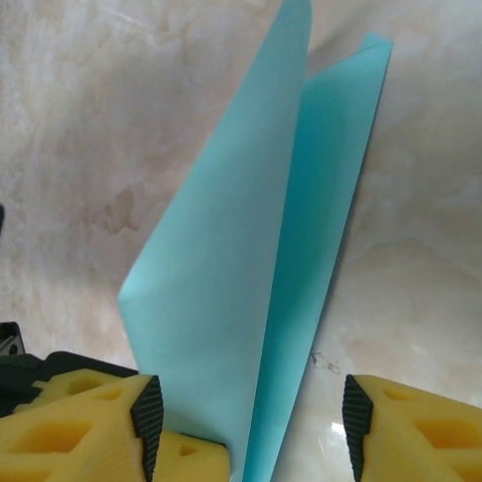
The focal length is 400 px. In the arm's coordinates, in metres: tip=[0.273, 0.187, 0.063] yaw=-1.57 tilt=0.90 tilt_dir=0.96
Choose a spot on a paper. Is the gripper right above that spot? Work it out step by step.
Paper: at (241, 271)
Where the gripper would land: (368, 353)
Gap right in the picture ≈ -0.014 m
Gap up in the picture ≈ 0.028 m
Picture right, in the arm's axes = (cos(yaw), sin(yaw)) = (cos(-1.57), sin(-1.57)) = (0.001, -1.000)
Picture up, in the arm's axes = (-sin(yaw), cos(yaw)) = (1.000, 0.001)
Move = gap right * picture right + gap up * picture up = -0.014 * (0.001, -1.000) + 0.028 * (1.000, 0.001) = (0.028, 0.014) m
New position = tip + move = (0.273, 0.187) + (0.028, 0.014) = (0.301, 0.201) m
Distance to move = sqrt(0.028^2 + 0.014^2) = 0.031 m
Lined up (within 0.02 m)? 0.031 >= 0.02, so no
